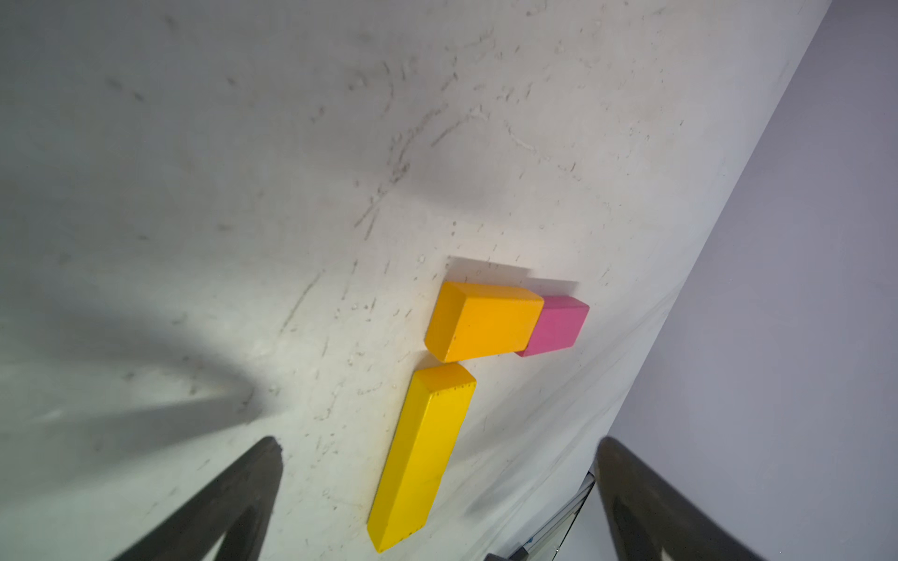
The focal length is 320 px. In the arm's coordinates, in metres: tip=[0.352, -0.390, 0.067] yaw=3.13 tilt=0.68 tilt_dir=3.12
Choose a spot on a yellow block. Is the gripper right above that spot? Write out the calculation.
Yellow block: at (441, 390)
Going straight down, the gripper lands at: (372, 370)
Gap right in the picture ~ 0.023 m
Gap up in the picture ~ -0.014 m
Picture right, in the arm's axes = (cos(yaw), sin(yaw)) = (cos(3.13), sin(3.13)) = (-1.000, 0.012)
Picture up, in the arm's axes = (-sin(yaw), cos(yaw)) = (-0.012, -1.000)
Move = gap right * picture right + gap up * picture up = 0.023 * (-1.000, 0.012) + (-0.014) * (-0.012, -1.000) = (-0.023, 0.014) m
New position = tip + move = (0.352, -0.390) + (-0.023, 0.014) = (0.329, -0.376) m
Distance to move = sqrt((-0.023)**2 + 0.014**2) = 0.027 m
Lined up (within 0.02 m)? 0.027 >= 0.02, so no
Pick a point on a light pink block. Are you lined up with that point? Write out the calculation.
Light pink block: at (562, 316)
Going straight down, the gripper lands at: (372, 370)
Gap right in the picture ~ 0.111 m
Gap up in the picture ~ -0.015 m (measured in the arm's xy plane; from this camera angle, the point appears above the landing spot)
Picture right, in the arm's axes = (cos(yaw), sin(yaw)) = (cos(3.13), sin(3.13)) = (-1.000, 0.012)
Picture up, in the arm's axes = (-sin(yaw), cos(yaw)) = (-0.012, -1.000)
Move = gap right * picture right + gap up * picture up = 0.111 * (-1.000, 0.012) + (-0.015) * (-0.012, -1.000) = (-0.111, 0.016) m
New position = tip + move = (0.352, -0.390) + (-0.111, 0.016) = (0.241, -0.374) m
Distance to move = sqrt((-0.111)**2 + 0.016**2) = 0.112 m
Lined up (within 0.02 m)? 0.112 >= 0.02, so no
